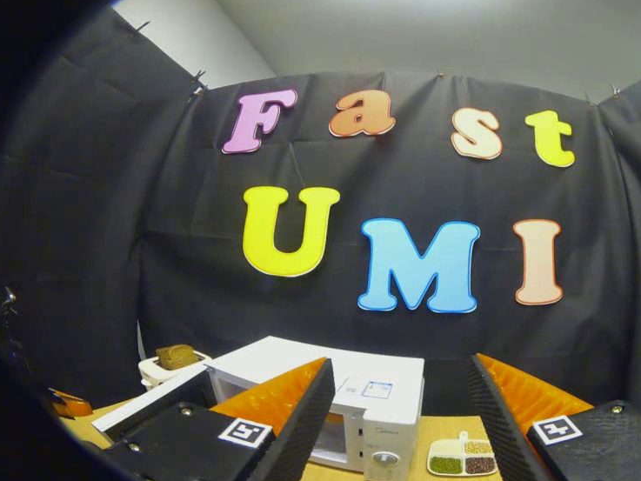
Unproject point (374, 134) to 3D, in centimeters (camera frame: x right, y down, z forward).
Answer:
(15.4, -38.5, 81.7)

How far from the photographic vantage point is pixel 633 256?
1.345 feet

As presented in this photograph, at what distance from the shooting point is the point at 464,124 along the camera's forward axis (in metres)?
0.75

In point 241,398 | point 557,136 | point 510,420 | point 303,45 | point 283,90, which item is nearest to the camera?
point 510,420

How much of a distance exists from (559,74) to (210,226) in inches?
102.33

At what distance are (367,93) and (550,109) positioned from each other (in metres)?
0.70

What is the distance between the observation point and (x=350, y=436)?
0.35 meters

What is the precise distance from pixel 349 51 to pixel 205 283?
2.21 metres

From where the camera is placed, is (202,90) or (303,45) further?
(303,45)

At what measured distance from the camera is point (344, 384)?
430 millimetres

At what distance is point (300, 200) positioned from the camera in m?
0.84

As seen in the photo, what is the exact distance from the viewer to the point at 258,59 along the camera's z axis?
1865 mm

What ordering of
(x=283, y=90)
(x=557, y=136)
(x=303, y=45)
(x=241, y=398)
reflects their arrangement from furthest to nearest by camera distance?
(x=303, y=45)
(x=283, y=90)
(x=557, y=136)
(x=241, y=398)

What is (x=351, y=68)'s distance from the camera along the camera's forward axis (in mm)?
2023

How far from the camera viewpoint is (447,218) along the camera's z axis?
28.27 inches

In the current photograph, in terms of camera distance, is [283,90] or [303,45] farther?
[303,45]

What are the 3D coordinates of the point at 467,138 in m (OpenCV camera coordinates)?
(0.444, -0.377, 0.736)

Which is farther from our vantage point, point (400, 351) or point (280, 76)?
point (280, 76)

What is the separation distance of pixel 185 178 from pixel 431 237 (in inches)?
36.48

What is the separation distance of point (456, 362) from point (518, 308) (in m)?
0.25

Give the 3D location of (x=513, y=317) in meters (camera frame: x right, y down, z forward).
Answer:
(0.525, 0.250, 0.609)

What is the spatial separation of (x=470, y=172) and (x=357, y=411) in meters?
0.76

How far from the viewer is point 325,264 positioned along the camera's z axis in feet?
2.61
